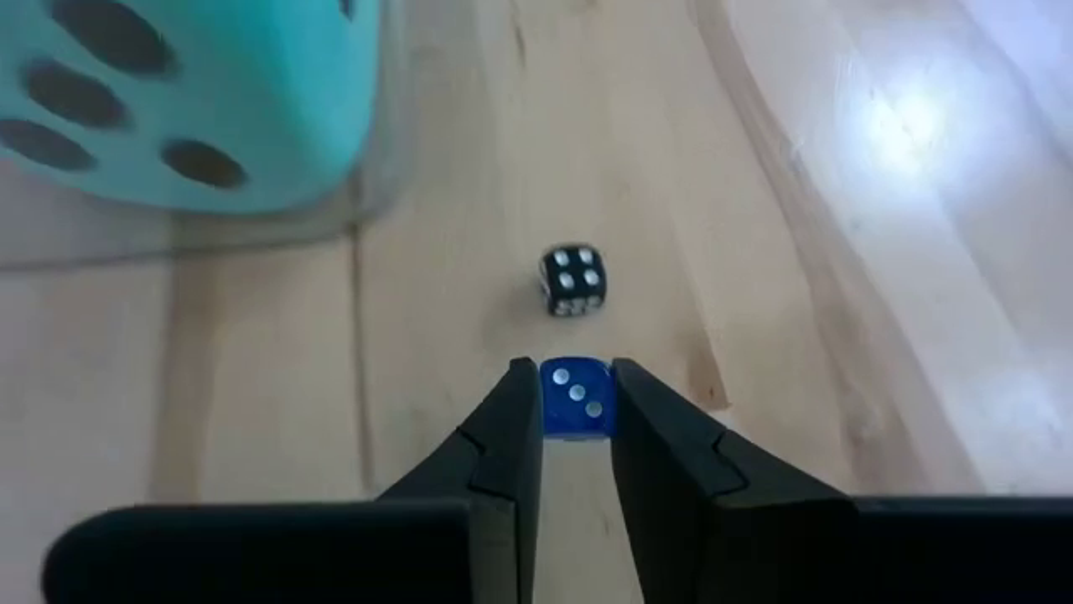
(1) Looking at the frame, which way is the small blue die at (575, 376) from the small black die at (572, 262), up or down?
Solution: Down.
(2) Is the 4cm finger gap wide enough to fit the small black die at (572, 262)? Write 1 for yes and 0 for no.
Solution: 1
